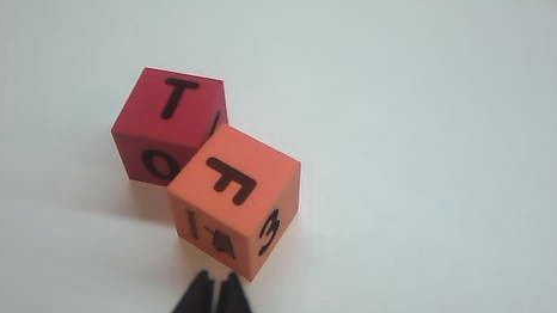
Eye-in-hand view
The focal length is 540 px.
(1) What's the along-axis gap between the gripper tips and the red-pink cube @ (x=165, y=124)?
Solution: 18.2cm
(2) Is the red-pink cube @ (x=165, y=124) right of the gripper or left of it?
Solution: Left
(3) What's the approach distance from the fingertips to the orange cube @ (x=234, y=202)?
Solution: 13.6cm
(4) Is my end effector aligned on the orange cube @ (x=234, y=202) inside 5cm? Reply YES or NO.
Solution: NO
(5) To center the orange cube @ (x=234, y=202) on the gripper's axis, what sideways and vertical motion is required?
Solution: Left by 1.1cm and down by 11.0cm
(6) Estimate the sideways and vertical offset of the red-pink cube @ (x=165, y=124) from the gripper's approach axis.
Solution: Left by 5.3cm and down by 9.6cm
